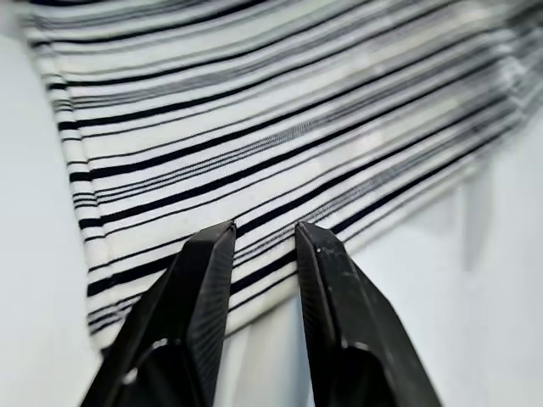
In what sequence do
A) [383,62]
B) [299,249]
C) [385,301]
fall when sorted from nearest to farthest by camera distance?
1. [385,301]
2. [299,249]
3. [383,62]

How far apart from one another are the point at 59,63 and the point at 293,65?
0.349 ft

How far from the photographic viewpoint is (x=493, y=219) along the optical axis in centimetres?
13.6

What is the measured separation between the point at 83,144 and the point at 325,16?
0.139m

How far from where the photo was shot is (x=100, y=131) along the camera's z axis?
0.105 m

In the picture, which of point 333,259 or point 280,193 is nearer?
point 333,259

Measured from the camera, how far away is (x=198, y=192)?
0.345ft

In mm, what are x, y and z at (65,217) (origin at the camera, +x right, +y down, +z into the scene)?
(-77, 0, 95)

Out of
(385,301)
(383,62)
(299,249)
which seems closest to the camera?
(385,301)

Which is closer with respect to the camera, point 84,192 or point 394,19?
point 84,192

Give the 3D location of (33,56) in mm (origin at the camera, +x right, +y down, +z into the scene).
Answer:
(-106, -71, 111)

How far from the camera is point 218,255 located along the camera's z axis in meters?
0.075

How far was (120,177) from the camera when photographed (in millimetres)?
100

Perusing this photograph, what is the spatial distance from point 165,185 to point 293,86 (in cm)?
8.0

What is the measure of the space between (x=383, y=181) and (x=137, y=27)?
5.42 inches

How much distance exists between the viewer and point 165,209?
100 millimetres

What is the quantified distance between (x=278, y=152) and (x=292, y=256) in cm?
4.8

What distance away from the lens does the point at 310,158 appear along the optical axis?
119mm

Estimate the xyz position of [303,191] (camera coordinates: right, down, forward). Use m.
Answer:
(0.013, -0.012, 0.113)

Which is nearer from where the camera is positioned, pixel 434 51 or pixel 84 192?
pixel 84 192

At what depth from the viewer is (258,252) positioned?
0.101 metres

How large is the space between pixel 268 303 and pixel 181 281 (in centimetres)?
4.1

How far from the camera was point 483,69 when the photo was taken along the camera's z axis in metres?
0.161
